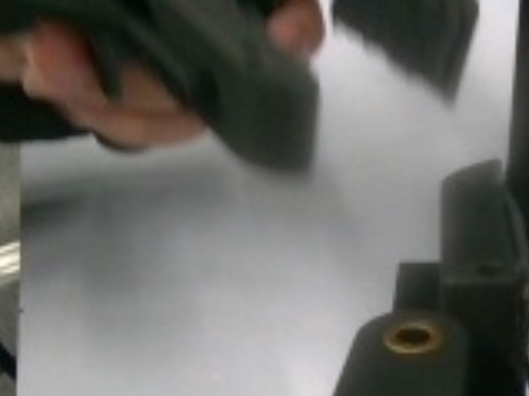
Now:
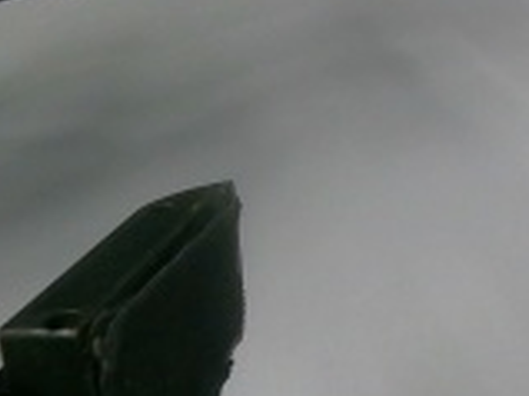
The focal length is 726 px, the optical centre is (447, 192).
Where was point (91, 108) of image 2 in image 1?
[195, 169]
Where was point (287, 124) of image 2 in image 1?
[391, 198]
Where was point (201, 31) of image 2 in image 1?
hidden
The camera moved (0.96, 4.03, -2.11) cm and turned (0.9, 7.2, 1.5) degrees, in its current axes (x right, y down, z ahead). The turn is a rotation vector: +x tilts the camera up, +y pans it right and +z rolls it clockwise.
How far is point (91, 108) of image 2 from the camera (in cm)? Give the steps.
In image 1: (195, 169)
Lens distortion: small
Without the rotation = (195, 169) rotated by (-0.9, -7.2, -1.5) degrees = (87, 188)
Disparity in y = 188 − 108 = 80 px
Pixels from centre = 188 − 192 = -4 px
Depth = (focal length × move down − pixels from centre × move ahead) / disparity = (726 × 4.03 − (-4) × (-2.11)) / 80 = (2925.78 − 8.44) / 80 = 2917.34 / 80 = 36.5 cm
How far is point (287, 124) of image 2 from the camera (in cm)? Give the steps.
In image 1: (391, 198)
Lens distortion: small
Without the rotation = (391, 198) rotated by (-0.9, -7.2, -1.5) degrees = (298, 212)
Disparity in y = 212 − 124 = 88 px
Pixels from centre = 212 − 192 = 20 px
Depth = (focal length × move down − pixels from centre × move ahead) / disparity = (726 × 4.03 − 20 × (-2.11)) / 88 = (2925.78 − (-42.2)) / 88 = 2967.98 / 88 = 33.7 cm
